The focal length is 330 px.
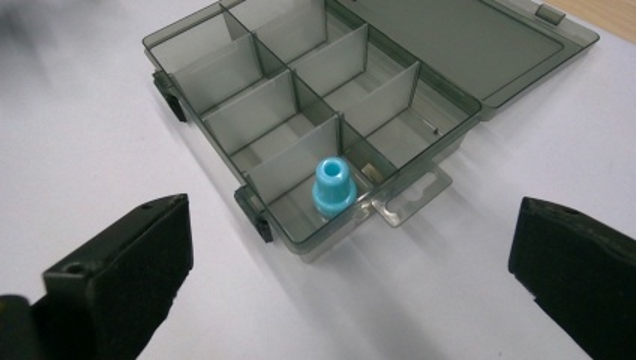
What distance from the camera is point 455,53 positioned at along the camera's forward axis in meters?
0.25

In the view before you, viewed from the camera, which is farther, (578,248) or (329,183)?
(329,183)

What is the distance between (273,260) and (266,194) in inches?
1.53

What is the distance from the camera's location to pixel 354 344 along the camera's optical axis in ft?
0.54

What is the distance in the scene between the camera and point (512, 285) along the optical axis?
0.17 meters

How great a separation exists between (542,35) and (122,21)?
377mm

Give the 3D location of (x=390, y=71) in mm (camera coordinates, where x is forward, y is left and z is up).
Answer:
(244, -55, 81)

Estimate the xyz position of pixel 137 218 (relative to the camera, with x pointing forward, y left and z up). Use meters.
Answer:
(0.074, 0.041, -0.009)

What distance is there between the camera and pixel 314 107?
0.21 meters

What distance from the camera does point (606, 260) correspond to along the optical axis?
0.06 metres

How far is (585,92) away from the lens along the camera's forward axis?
0.745 feet

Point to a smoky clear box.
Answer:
(224,57)

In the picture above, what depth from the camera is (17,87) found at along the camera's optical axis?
0.29 metres

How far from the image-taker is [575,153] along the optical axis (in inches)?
8.08

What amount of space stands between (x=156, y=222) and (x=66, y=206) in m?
0.20

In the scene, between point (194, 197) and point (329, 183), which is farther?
point (194, 197)

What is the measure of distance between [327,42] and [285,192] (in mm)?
141

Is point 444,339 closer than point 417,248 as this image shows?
Yes

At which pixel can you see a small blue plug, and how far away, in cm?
(333,186), 16.9 cm
